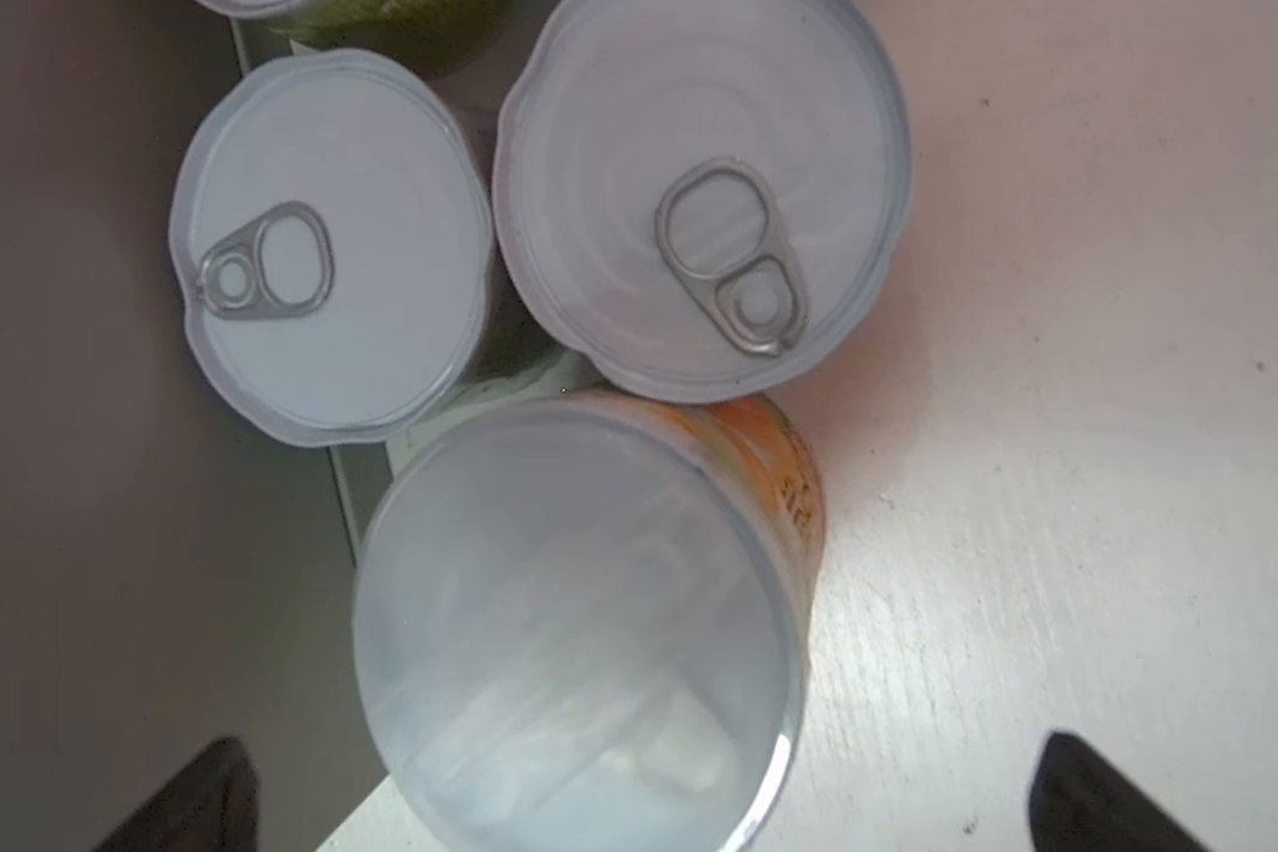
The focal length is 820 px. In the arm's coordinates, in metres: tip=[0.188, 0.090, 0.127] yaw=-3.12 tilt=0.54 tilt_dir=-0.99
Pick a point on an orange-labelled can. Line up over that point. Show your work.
Orange-labelled can: at (582, 649)
Going straight down, the gripper lands at: (678, 678)
Offset right in the image ≈ -0.014 m
Offset up in the image ≈ 0.003 m
Image right, in the arm's axes = (cos(yaw), sin(yaw)) = (cos(-3.12), sin(-3.12)) = (-1.000, -0.022)
Image up, in the arm's axes = (-sin(yaw), cos(yaw)) = (0.022, -1.000)
Move = offset right × image right + offset up × image up = -0.014 × (-1.000, -0.022) + 0.003 × (0.022, -1.000) = (0.014, -0.003) m
Goal = tip + move = (0.188, 0.090) + (0.014, -0.003) = (0.202, 0.087) m
Length of the move = √(0.014² + (-0.003)²) = 0.014 m
Already lined up (within 0.02 m)? 0.014 < 0.02, so yes
